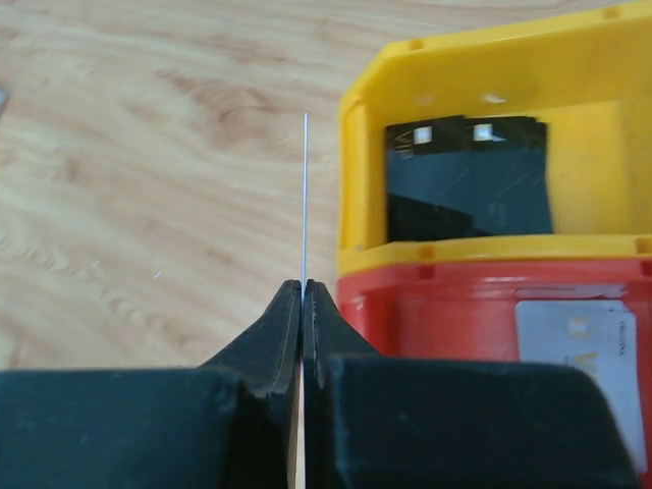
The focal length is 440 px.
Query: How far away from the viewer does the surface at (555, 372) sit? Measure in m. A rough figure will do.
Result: 0.04 meters, roughly.
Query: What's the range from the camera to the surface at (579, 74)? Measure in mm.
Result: The camera is 253 millimeters from the surface at (579, 74).
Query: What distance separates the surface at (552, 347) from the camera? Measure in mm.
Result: It's 253 millimeters away.
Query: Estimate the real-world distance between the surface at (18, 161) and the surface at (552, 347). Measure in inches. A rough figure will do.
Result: 19 inches or so.
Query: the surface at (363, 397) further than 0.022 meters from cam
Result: yes
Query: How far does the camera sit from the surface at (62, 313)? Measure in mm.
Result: That's 359 millimeters.
